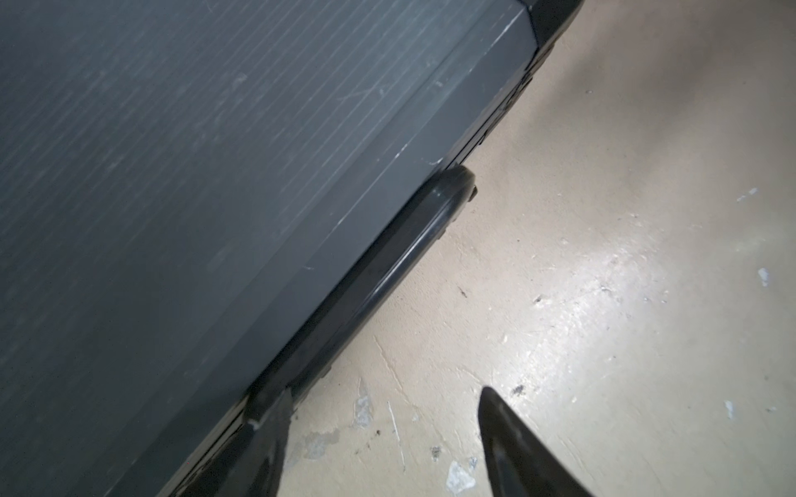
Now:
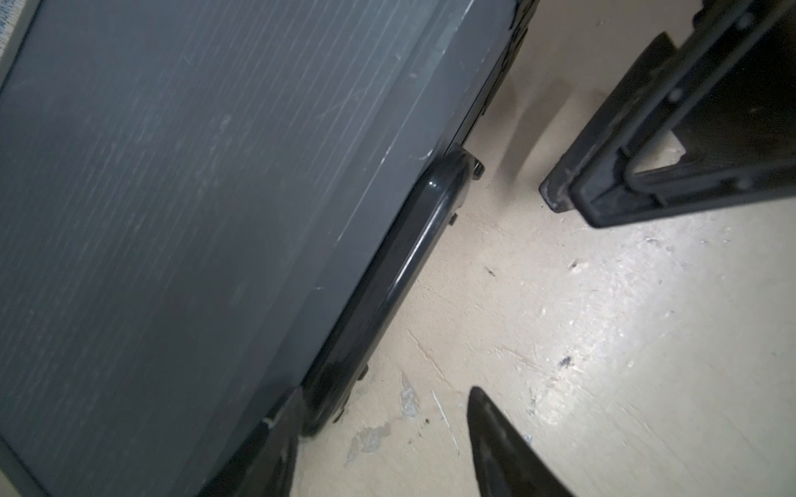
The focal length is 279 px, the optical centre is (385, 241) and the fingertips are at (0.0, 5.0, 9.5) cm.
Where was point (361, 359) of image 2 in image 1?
[336, 351]
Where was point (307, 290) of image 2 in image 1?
[296, 268]
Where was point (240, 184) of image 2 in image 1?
[243, 146]
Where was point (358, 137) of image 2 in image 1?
[376, 128]
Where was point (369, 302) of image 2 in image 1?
[355, 293]
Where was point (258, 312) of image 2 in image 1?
[236, 282]
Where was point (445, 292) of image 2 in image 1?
[417, 304]
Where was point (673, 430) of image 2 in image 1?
[601, 467]
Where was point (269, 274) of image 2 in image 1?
[257, 244]
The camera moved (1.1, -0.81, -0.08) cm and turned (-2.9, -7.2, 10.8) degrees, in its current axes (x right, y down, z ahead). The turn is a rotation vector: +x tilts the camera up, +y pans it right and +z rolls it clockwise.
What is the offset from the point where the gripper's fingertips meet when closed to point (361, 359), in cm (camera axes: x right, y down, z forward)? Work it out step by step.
In image 1: (336, 351)
Lens distortion: small
With the camera's turn undone = (336, 351) rotated by (2.9, 7.2, -10.8) degrees = (391, 338)
Disparity in x = 391 - 361 = 30 px
Pixels from centre = 391 - 385 = 6 px
Depth = (focal length · move right - pixels from centre · move ahead) / disparity = (279 · 1.1 - 6 · (-0.08)) / 30 = (306.9 - (-0.48)) / 30 = 307.38 / 30 = 10.2 cm
Right of the camera ≈ -0.9 cm
Down from the camera ≈ 4.1 cm
From the fingertips = (right, down, depth) - fingertips = (-0.9, 4.1, 10.2) - (0.0, 5.0, 9.5) = (-0.9, -0.9, 0.7) cm
Would closing now pinch that exact spot? maybe
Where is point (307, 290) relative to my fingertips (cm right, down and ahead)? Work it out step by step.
In image 1: (296, 268)
Lens distortion: small
With the camera's turn undone = (296, 268) rotated by (2.9, 7.2, -10.8) degrees = (338, 266)
Disparity in x = 338 - 307 = 31 px
Pixels from centre = 338 - 385 = -47 px
Depth = (focal length · move right - pixels from centre · move ahead) / disparity = (279 · 1.1 - (-47) · (-0.08)) / 31 = (306.9 - 3.76) / 31 = 303.14 / 31 = 9.8 cm
Right of the camera = (x - centre x) · depth / focal length = (307 - 385) · 9.8 / 279 = -2.7 cm
Down from the camera = (y - centre y) · depth / focal length = (290 - 241) · 9.8 / 279 = 1.7 cm
From the fingertips = (right, down, depth) - fingertips = (-2.7, 1.7, 9.8) - (0.0, 5.0, 9.5) = (-2.7, -3.3, 0.3) cm
Would closing now pinch that exact spot? no
